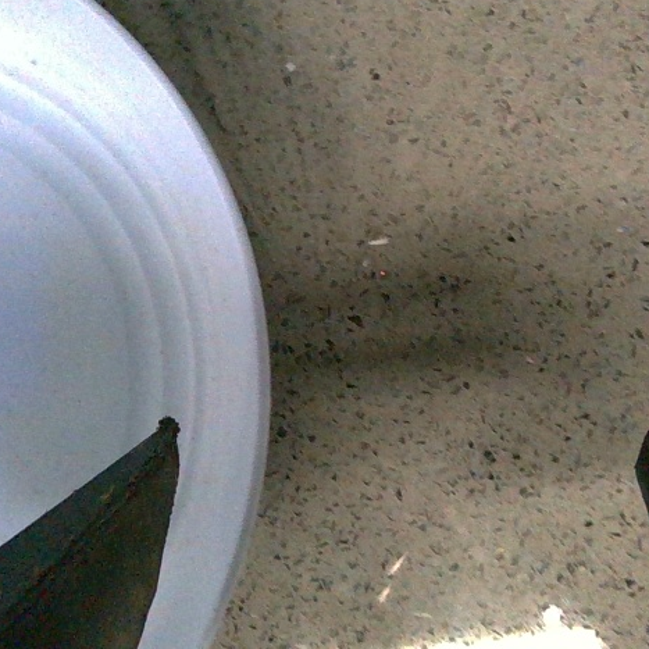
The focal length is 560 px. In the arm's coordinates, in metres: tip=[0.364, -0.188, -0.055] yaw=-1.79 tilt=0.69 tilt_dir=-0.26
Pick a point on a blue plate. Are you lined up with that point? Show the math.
Blue plate: pixel (52, 302)
Going straight down, the gripper lands at: (382, 437)
Offset right in the picture ≈ -0.081 m
Offset up in the picture ≈ 0.031 m
Picture right, in the arm's axes = (cos(yaw), sin(yaw)) = (cos(-1.79), sin(-1.79)) = (-0.217, -0.976)
Picture up, in the arm's axes = (-sin(yaw), cos(yaw)) = (0.976, -0.217)
Move = offset right × picture right + offset up × picture up = -0.081 × (-0.217, -0.976) + 0.031 × (0.976, -0.217) = (0.048, 0.072) m
Goal = tip + move = (0.364, -0.188) + (0.048, 0.072) = (0.412, -0.116) m
Distance to move = √(0.048² + 0.072²) = 0.087 m
Lined up (within 0.02 m)? 0.087 ≥ 0.02, so no
